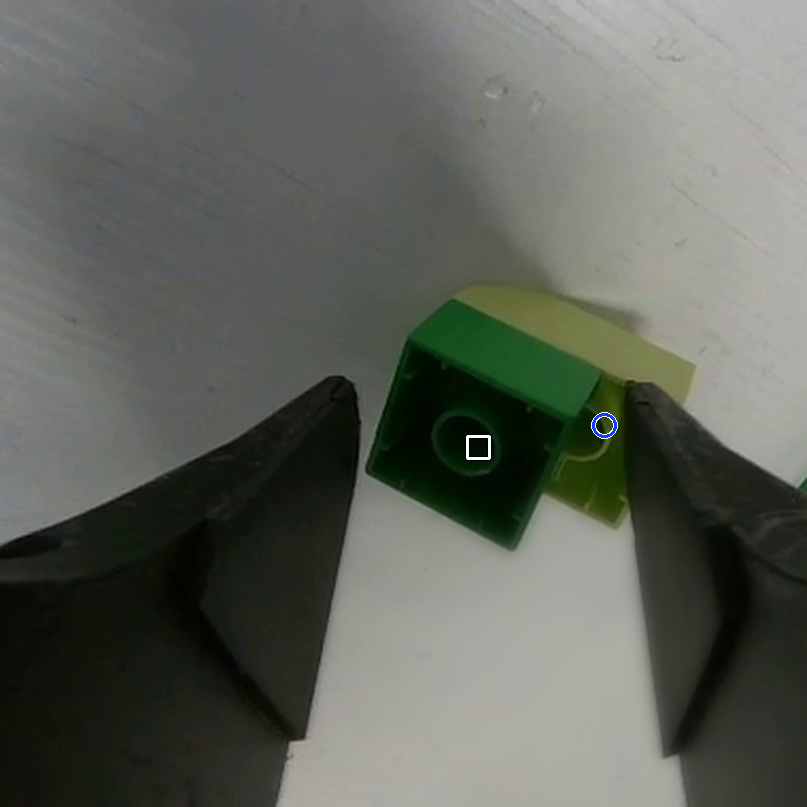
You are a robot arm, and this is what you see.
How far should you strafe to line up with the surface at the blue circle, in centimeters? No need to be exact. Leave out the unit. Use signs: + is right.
+2

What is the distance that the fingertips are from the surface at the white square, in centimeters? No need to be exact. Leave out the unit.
1

